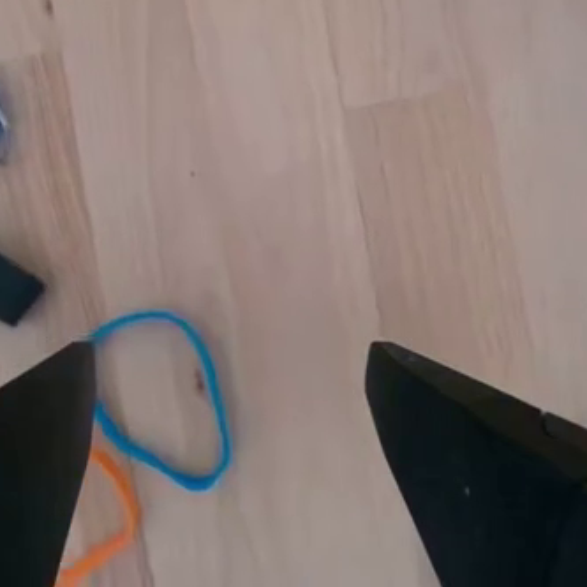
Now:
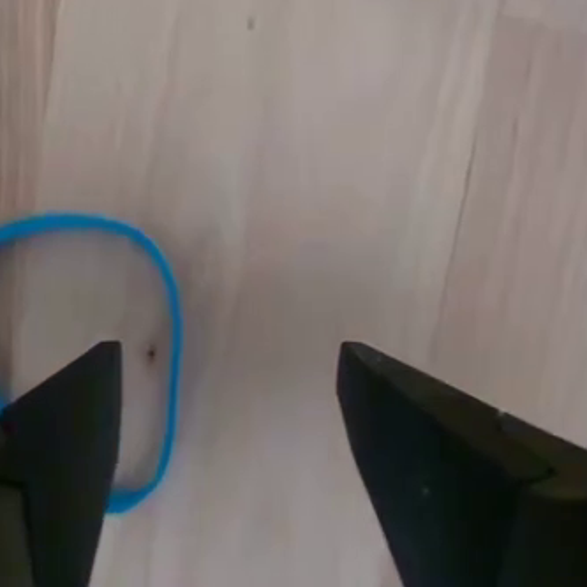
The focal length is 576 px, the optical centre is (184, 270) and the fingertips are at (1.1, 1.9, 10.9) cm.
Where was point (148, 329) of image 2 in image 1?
[192, 373]
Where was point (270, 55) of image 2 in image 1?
[211, 186]
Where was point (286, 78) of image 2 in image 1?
[225, 195]
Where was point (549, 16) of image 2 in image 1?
[378, 97]
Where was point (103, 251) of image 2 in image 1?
[151, 333]
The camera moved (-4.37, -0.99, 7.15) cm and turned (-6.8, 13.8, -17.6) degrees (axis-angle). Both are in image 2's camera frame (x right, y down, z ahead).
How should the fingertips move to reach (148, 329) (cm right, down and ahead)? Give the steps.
Match in image 1: (192, 373)
Lens distortion: small
Without the rotation = (192, 373) rotated by (6.8, -13.8, 17.6) degrees = (32, 282)
Disparity in x = 32 - 148 = -116 px
Pixels from centre = 32 - 184 = -152 px
Depth = (focal length * move right - pixels from centre * move ahead) / disparity = (576 * (-4.37) - (-152) * 7.15) / (-116) = (-2517.12 - (-1086.8)) / (-116) = -1430.32 / (-116) = 12.3 cm
Right of the camera = (x - centre x) * depth / focal length = (148 - 184) * 12.3 / 576 = -0.8 cm
Down from the camera = (y - centre y) * depth / focal length = (329 - 270) * 12.3 / 576 = 1.3 cm
From the fingertips = (right, down, depth) - fingertips = (-0.8, 1.3, 12.3) - (1.1, 1.9, 10.9) = (-1.9, -0.6, 1.4) cm
If I closed now, would that point be between the fingertips? maybe
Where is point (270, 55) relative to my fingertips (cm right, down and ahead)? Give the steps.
Match in image 1: (211, 186)
Lens distortion: small
Without the rotation = (211, 186) rotated by (6.8, -13.8, 17.6) degrees = (108, 105)
Disparity in x = 108 - 270 = -162 px
Pixels from centre = 108 - 184 = -76 px
Depth = (focal length * move right - pixels from centre * move ahead) / disparity = (576 * (-4.37) - (-76) * 7.15) / (-162) = (-2517.12 - (-543.4)) / (-162) = -1973.72 / (-162) = 12.2 cm
Right of the camera = (x - centre x) * depth / focal length = (270 - 184) * 12.2 / 576 = 1.8 cm
Down from the camera = (y - centre y) * depth / focal length = (55 - 270) * 12.2 / 576 = -4.6 cm
From the fingertips = (right, down, depth) - fingertips = (1.8, -4.6, 12.2) - (1.1, 1.9, 10.9) = (0.7, -6.5, 1.3) cm
If I closed now, would that point be between the fingertips? no
